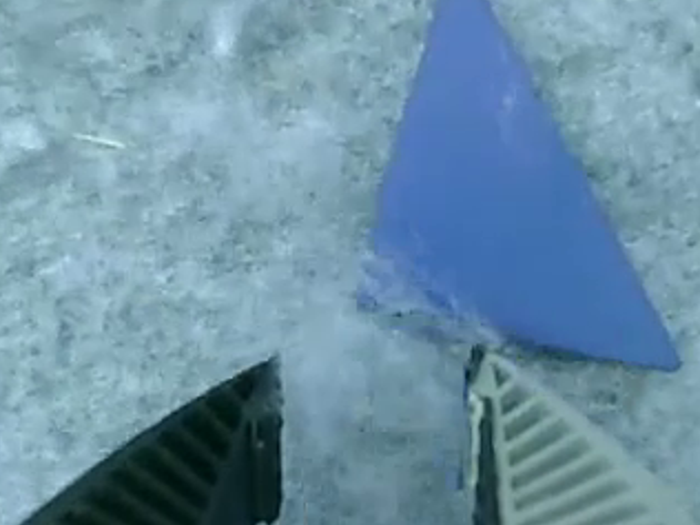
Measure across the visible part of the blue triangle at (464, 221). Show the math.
True size: about 3.3 cm
Edges: (366, 273), (580, 162)
Apparent size = sqrt((580 - 366)^2 + (273 - 162)^2) = 241 px
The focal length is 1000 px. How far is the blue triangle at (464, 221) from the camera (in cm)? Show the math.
Distance = focal length * true size / apparent size = 1000 * 3.3 / 241 = 13.7 cm
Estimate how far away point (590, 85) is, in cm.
12.9
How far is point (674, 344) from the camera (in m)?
0.146
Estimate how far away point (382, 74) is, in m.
0.127
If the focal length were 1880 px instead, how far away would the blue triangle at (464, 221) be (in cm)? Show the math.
Distance = focal length * true size / apparent size = 1880 * 3.3 / 241 = 25.7 cm
